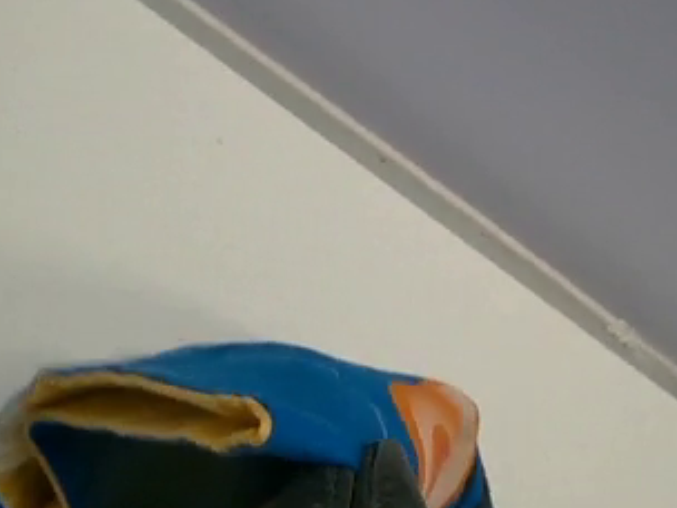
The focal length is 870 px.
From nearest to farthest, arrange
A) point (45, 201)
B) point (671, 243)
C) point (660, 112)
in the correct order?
point (45, 201), point (660, 112), point (671, 243)

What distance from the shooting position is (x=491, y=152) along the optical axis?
0.532 m

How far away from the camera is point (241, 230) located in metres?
0.457

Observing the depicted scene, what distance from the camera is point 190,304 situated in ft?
1.372

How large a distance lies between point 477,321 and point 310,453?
1.308 ft

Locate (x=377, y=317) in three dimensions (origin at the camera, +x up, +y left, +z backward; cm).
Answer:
(-3.6, -2.2, -47.8)

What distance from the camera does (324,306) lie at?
18.16 inches

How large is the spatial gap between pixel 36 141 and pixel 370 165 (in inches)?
7.78

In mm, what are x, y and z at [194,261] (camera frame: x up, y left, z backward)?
(-5, 69, -432)

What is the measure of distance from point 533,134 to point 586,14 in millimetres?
81

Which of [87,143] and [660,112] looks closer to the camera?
[87,143]

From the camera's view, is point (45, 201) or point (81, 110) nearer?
point (45, 201)

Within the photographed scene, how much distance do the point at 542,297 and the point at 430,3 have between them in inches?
7.96

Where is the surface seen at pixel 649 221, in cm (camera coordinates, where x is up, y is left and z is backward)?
(2.0, -19.2, -53.1)

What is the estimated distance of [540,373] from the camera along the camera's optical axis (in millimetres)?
528

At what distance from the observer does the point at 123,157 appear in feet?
1.446

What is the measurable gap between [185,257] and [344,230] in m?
0.103

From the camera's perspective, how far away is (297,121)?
521mm

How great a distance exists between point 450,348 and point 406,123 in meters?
0.139

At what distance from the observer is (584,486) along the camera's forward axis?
0.501 metres

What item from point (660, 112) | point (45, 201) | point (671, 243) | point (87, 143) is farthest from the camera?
point (671, 243)

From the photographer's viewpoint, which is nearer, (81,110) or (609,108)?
(81,110)

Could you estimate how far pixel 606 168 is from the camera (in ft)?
1.689
